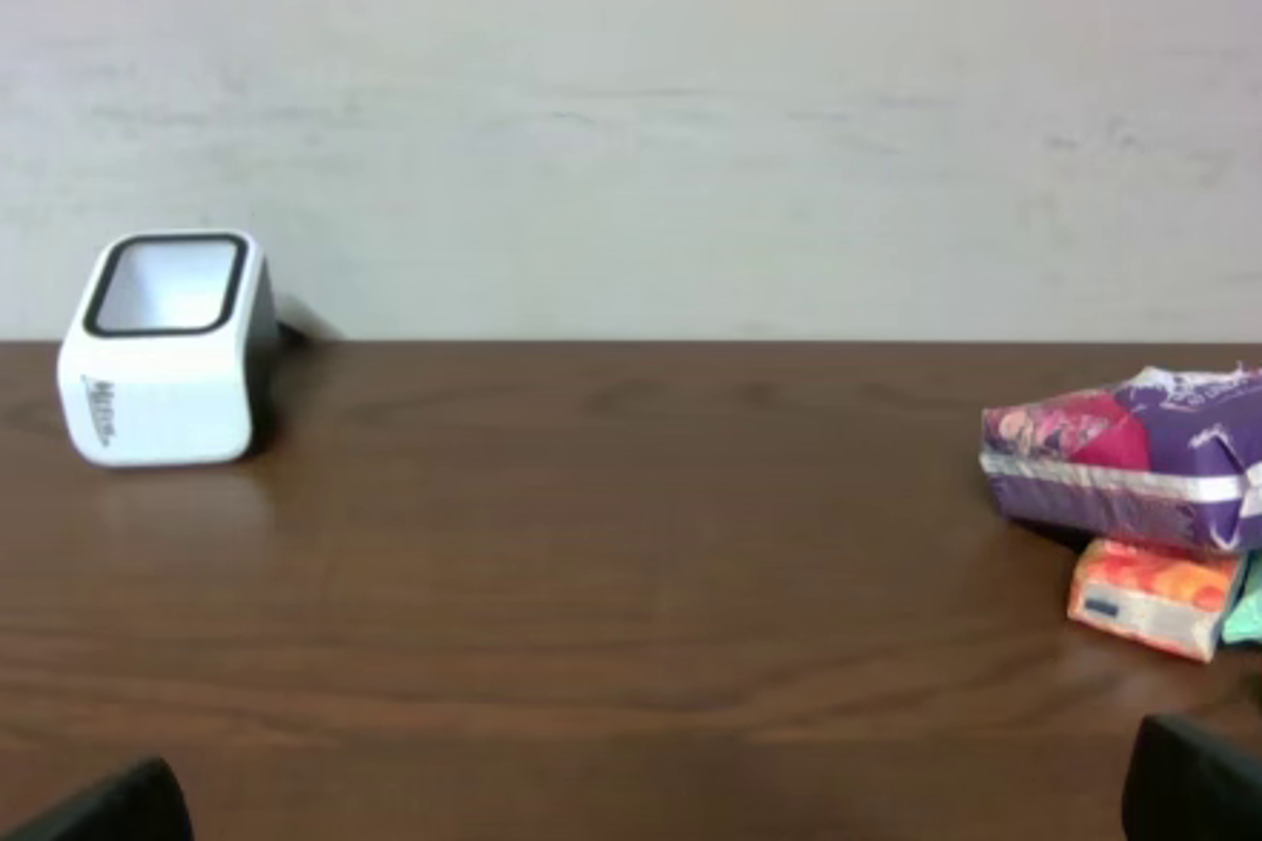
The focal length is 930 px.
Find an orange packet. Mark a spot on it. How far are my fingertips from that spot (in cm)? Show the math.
Where the fingertips would meet: at (630, 823), depth ≈ 9.5 cm
Orange packet: at (1151, 590), depth ≈ 35.5 cm
Forward = object depth - fingertip depth = 35.5 - 9.5 = 26.0 cm
Right of the fingertips ≈ 20.0 cm
Down from the fingertips ≈ 0.7 cm
Total distance = √(forward² + right² + down²) = √(26.0² + 20.0² + 0.7²) = 32.8 cm
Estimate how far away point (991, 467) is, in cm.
43.1
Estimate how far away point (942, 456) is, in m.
0.496
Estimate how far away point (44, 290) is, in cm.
60.2
